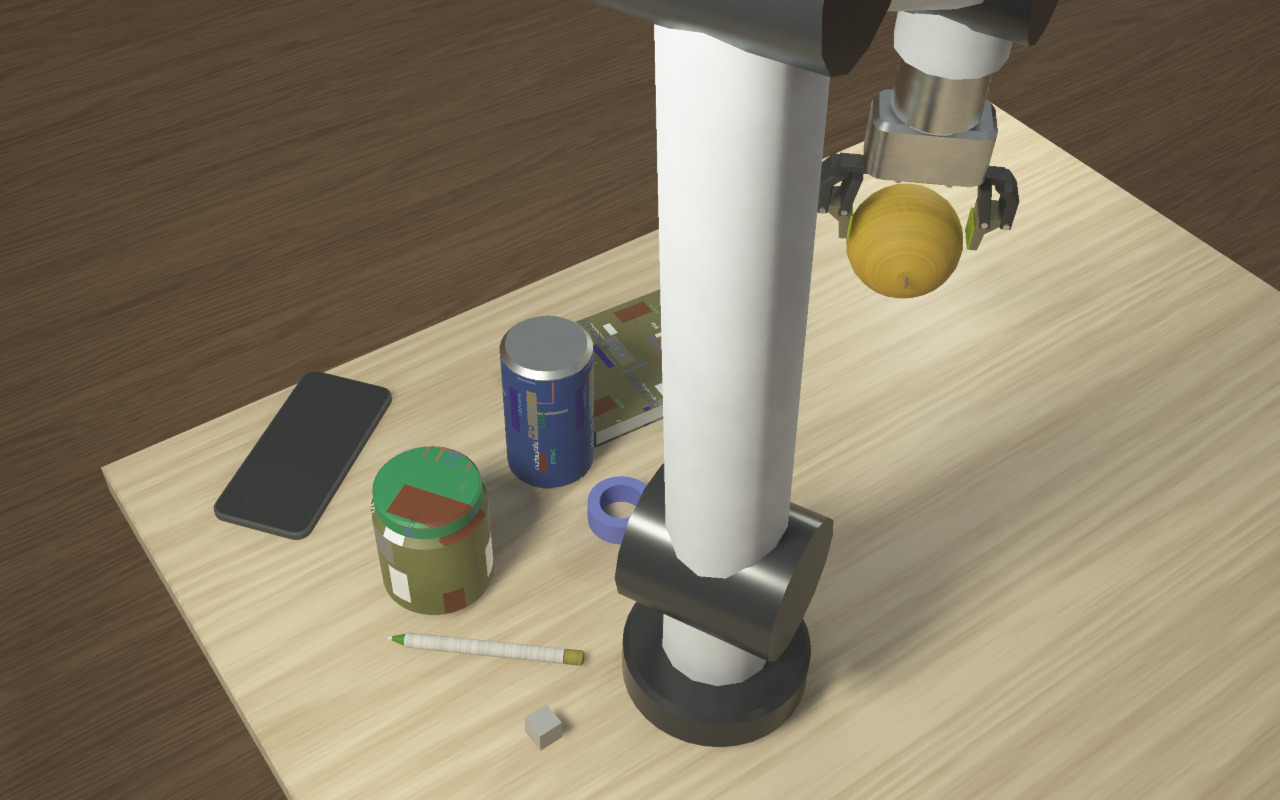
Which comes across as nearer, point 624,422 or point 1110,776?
point 1110,776

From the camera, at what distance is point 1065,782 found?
892 millimetres

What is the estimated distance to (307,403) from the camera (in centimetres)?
110.4

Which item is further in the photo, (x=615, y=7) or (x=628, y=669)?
(x=628, y=669)

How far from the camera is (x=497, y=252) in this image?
2.357 meters

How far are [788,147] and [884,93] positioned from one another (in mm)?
385

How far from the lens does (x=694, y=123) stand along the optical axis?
22.32 inches

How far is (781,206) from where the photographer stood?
598 millimetres

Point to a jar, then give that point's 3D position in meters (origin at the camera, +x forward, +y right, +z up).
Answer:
(432, 530), at (0.908, -0.134, -0.084)

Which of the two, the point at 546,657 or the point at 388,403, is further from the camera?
the point at 388,403

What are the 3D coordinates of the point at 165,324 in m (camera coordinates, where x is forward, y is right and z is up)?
(2.216, -0.748, 0.119)

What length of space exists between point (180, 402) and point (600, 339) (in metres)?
1.152

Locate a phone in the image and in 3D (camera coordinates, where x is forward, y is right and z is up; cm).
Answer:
[303,455], at (106.5, -25.5, -4.2)

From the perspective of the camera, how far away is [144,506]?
40.84 inches

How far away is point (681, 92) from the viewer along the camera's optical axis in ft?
1.839

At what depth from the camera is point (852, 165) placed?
3.129 ft

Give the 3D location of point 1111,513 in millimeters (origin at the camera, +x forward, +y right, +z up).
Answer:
(1051, 352, -85)

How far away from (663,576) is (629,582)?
26 mm

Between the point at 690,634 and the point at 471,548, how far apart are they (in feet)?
0.540
